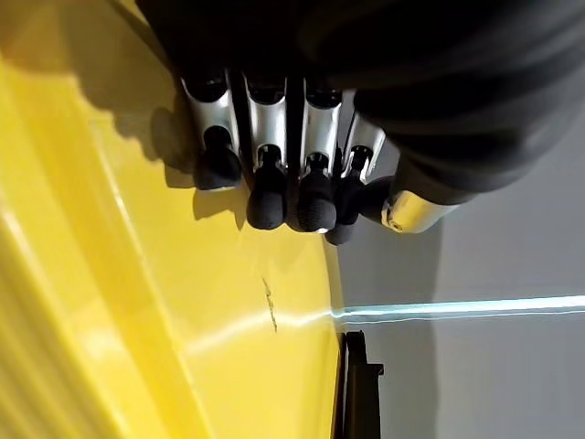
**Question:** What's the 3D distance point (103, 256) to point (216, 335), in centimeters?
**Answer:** 5.0 centimeters

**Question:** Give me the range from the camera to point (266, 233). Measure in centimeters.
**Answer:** 16.0 centimeters

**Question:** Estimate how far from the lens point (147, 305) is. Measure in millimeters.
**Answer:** 72 millimeters

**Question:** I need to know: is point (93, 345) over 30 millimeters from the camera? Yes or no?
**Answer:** Yes

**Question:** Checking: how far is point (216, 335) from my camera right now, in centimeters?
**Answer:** 10.0 centimeters

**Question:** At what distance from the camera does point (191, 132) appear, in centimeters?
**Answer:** 9.7 centimeters

